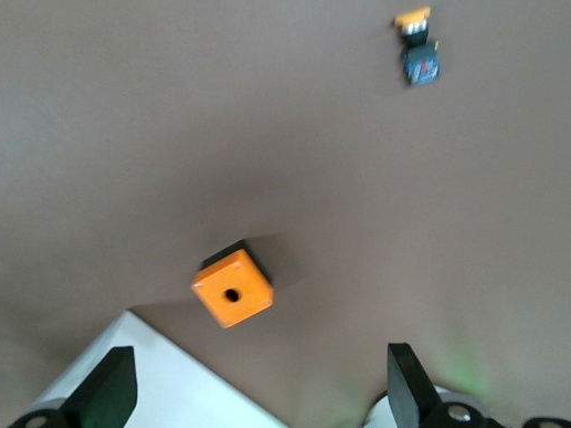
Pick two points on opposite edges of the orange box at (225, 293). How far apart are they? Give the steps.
Actual span ~ 8.2 cm
Edges: (207, 307), (258, 268)
Span in the image = sqrt((258 - 207)**2 + (307 - 268)**2) = 64 px
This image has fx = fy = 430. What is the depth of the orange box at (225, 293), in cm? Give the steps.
Depth = focal length * actual span / span in the image = 430 * 8.2 / 64 = 55.1 cm
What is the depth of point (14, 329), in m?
0.642
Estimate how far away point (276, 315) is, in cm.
63.0
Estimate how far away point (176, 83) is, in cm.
51.5
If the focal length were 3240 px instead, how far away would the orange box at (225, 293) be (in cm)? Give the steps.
Depth = focal length * actual span / span in the image = 3240 * 8.2 / 64 = 415.1 cm
